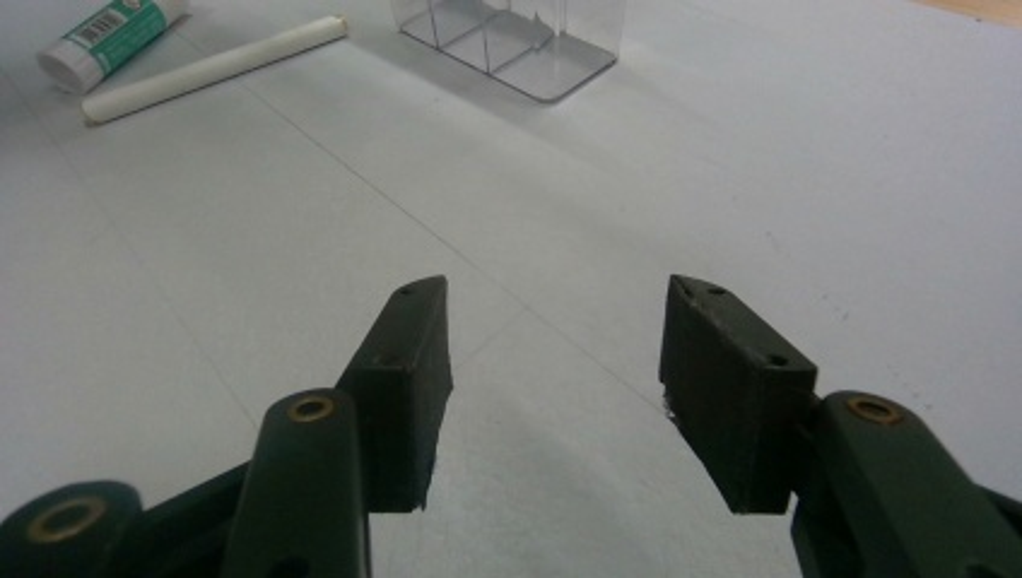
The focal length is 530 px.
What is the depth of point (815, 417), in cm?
6.8
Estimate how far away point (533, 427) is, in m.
0.161
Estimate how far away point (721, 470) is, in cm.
8.0
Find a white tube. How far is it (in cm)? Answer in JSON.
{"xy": [194, 78], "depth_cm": 28.2}
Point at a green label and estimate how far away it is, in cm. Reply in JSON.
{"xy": [126, 25], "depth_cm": 30.3}
